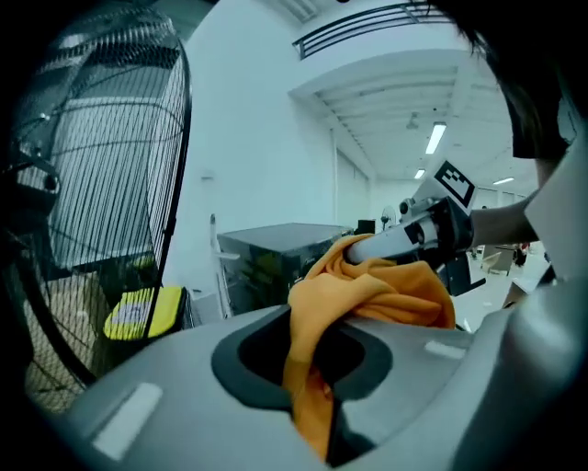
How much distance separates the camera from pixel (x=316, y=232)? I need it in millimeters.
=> 636 mm
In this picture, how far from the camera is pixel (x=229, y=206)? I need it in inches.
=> 37.0 in
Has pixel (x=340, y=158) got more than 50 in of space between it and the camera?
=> yep
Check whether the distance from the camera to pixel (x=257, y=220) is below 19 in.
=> nope
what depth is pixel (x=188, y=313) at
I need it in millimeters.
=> 654 mm
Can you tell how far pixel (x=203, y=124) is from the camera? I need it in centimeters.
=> 67.4 cm
